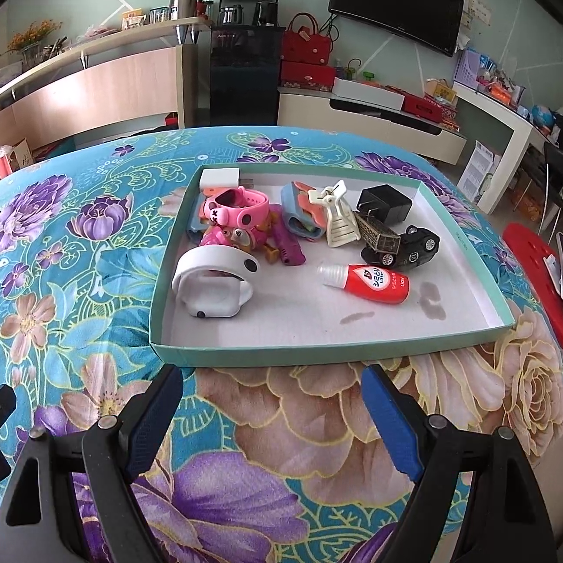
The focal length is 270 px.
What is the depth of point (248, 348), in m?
0.14
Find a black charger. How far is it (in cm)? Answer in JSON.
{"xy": [384, 204], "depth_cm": 23.6}
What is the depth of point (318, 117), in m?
1.13
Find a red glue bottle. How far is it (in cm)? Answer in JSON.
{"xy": [371, 283], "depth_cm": 19.1}
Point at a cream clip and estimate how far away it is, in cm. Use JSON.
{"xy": [337, 215], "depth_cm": 21.9}
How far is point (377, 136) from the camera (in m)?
1.23
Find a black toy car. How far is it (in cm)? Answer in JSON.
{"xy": [406, 248], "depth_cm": 19.8}
